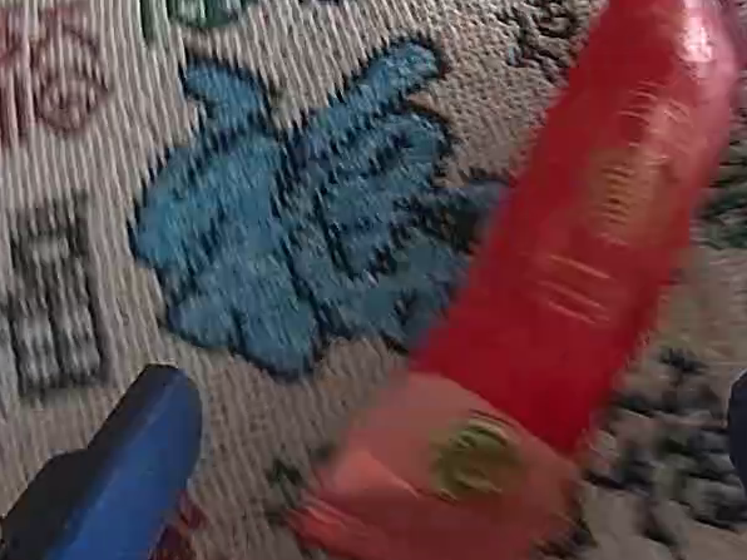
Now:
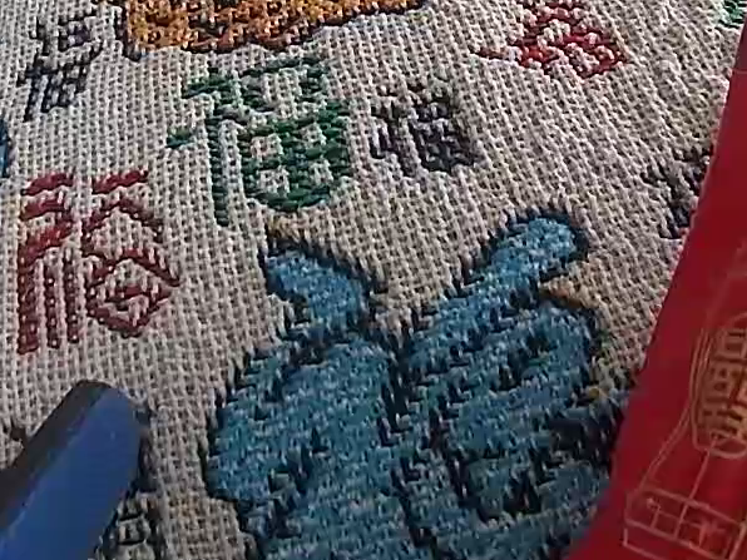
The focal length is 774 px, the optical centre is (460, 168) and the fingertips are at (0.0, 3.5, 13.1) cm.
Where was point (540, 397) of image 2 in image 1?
[400, 185]
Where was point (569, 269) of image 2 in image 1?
[430, 86]
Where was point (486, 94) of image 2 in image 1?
out of view
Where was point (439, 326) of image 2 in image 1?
[322, 126]
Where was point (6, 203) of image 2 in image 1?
out of view
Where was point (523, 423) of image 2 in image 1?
[385, 204]
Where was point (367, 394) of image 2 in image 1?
[264, 178]
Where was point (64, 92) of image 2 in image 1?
out of view
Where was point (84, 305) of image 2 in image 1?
[32, 113]
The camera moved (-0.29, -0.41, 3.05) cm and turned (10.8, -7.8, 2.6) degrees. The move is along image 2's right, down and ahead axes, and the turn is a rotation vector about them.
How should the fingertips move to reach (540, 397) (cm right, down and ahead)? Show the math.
Match in image 1: (400, 185)
Lens distortion: too large to triangulate
Depth ≈ 11.3 cm
Right of the camera ≈ 1.2 cm
Down from the camera ≈ 3.5 cm
From the fingertips = (right, down, depth) - fingertips = (1.2, 3.5, 11.3) - (0.0, 3.5, 13.1) = (1.2, 0.0, -1.8) cm
Between the fingers? yes
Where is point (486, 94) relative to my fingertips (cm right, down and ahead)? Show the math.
Match in image 1: out of view, so can't triangulate
Depth ≈ 14.8 cm
Right of the camera = (x - centre x) · depth / focal length = (486 - 460) · 14.8 / 774 = 0.5 cm
Down from the camera = (y - centre y) · depth / focal length = (94 - 168) · 14.8 / 774 = -1.4 cm
From the fingertips = (right, down, depth) - fingertips = (0.5, -1.4, 14.8) - (0.0, 3.5, 13.1) = (0.5, -4.9, 1.7) cm
Between the fingers? no
